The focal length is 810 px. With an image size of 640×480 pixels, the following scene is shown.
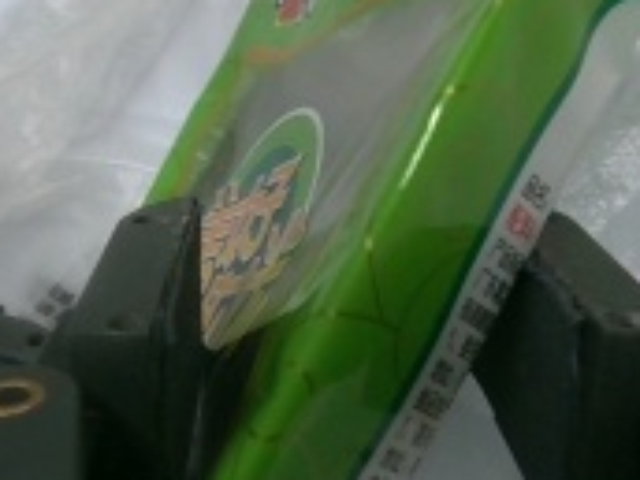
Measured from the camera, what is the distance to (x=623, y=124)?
13.9 cm

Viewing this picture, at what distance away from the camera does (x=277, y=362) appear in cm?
7.8

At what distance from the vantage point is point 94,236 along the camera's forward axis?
0.18 meters

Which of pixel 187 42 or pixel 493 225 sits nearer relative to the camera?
pixel 493 225

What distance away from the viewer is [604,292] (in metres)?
0.08

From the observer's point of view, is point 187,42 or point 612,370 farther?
point 187,42

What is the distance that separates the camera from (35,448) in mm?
62

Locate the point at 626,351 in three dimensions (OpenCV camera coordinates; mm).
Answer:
(27, 10, 73)

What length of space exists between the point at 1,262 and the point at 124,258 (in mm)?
117

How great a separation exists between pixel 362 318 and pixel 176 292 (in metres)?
0.02

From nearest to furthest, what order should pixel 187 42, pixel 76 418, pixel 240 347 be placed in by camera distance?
pixel 76 418 < pixel 240 347 < pixel 187 42

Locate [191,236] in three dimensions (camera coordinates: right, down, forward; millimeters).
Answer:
(-15, 0, 91)

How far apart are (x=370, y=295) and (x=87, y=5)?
0.15 meters

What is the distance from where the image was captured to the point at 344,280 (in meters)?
0.07

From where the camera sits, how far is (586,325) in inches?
2.96

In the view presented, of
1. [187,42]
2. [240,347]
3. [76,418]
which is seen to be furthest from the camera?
[187,42]

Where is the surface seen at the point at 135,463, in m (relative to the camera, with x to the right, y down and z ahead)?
(-0.017, 0.020, 0.074)

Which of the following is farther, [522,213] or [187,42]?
[187,42]

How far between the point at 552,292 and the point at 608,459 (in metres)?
0.02

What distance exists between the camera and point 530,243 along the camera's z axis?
0.08 m

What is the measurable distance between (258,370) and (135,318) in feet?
0.05

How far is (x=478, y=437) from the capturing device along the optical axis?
0.13 metres
